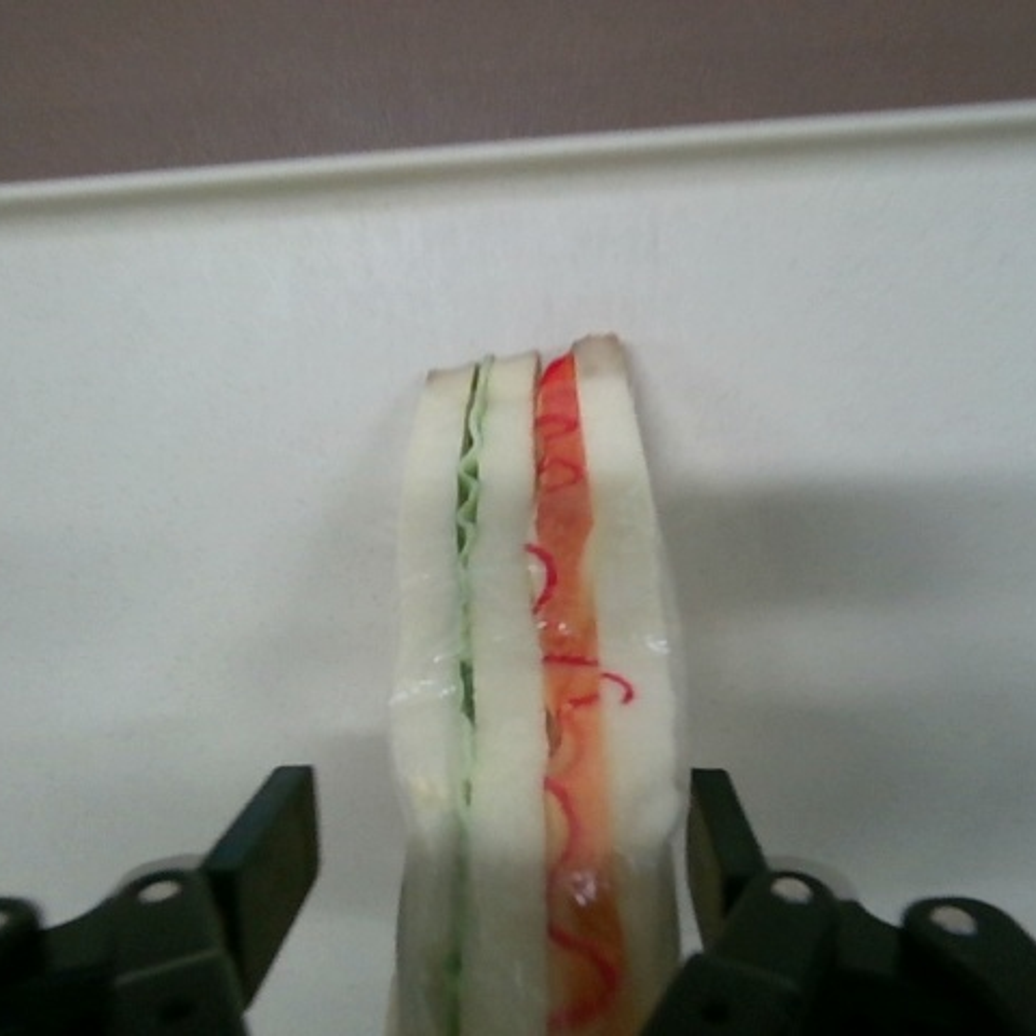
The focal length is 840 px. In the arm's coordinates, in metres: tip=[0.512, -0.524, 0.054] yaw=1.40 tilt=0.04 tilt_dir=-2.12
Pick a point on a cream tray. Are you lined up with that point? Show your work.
Cream tray: at (952, 432)
Where the gripper would land: (507, 797)
Error right in the picture ≈ 0.101 m
Error up in the picture ≈ 0.068 m
Picture right, in the arm's axes = (cos(yaw), sin(yaw)) = (cos(1.40), sin(1.40)) = (0.170, 0.985)
Picture up, in the arm's axes = (-sin(yaw), cos(yaw)) = (-0.985, 0.170)
Move = error right × picture right + error up × picture up = 0.101 × (0.170, 0.985) + 0.068 × (-0.985, 0.170) = (-0.050, 0.111) m
New position = tip + move = (0.512, -0.524) + (-0.050, 0.111) = (0.462, -0.413) m
Distance to move = √((-0.050)² + 0.111²) = 0.122 m
Lined up (within 0.02 m)? 0.122 ≥ 0.02, so no
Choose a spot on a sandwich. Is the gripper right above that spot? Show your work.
Sandwich: at (532, 691)
Where the gripper would land: (507, 797)
Error right in the picture ≈ 0.006 m
Error up in the picture ≈ 0.027 m
Picture right, in the arm's axes = (cos(yaw), sin(yaw)) = (cos(1.40), sin(1.40)) = (0.170, 0.985)
Picture up, in the arm's axes = (-sin(yaw), cos(yaw)) = (-0.985, 0.170)
Move = error right × picture right + error up × picture up = 0.006 × (0.170, 0.985) + 0.027 × (-0.985, 0.170) = (-0.026, 0.011) m
New position = tip + move = (0.512, -0.524) + (-0.026, 0.011) = (0.486, -0.513) m
Distance to move = √((-0.026)² + 0.011²) = 0.028 m
Lined up (within 0.02 m)? 0.028 ≥ 0.02, so no
